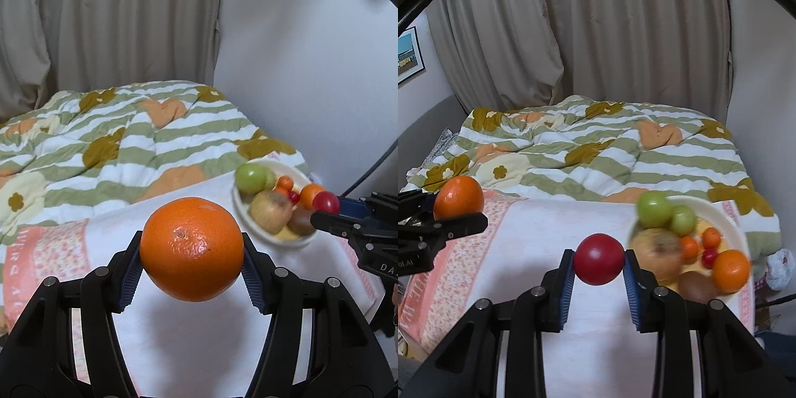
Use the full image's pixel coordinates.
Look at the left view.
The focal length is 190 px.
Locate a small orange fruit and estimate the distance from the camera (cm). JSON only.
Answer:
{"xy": [310, 191], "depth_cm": 31.5}

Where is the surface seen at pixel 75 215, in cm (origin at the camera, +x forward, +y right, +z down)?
(45.7, -35.4, 5.2)

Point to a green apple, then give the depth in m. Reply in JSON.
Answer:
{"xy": [250, 178], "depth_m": 0.296}

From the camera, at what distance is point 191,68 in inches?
46.52

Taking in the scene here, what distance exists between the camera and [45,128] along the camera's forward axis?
630 millimetres

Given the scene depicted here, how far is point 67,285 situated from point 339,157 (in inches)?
36.13

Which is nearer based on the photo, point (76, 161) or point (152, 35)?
point (76, 161)

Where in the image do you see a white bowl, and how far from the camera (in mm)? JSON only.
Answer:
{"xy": [242, 211], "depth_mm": 300}

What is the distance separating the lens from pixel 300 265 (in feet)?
0.952

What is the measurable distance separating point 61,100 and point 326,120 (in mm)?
1357

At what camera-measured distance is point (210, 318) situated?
9.00 inches

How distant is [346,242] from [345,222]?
11.12 inches

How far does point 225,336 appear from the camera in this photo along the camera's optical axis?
0.704 ft

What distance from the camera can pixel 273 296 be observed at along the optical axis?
0.066 metres

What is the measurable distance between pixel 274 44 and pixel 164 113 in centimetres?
67.1

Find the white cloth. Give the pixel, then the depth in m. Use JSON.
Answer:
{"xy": [194, 336], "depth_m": 0.210}

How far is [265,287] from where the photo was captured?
70 mm

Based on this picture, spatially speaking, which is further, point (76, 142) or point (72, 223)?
point (76, 142)

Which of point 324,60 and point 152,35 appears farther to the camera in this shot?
point 152,35

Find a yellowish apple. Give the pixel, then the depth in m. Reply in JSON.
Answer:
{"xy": [270, 211], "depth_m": 0.270}

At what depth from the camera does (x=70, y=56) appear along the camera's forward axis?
66.7 cm

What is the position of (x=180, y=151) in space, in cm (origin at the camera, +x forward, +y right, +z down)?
(67.9, -6.7, -17.3)
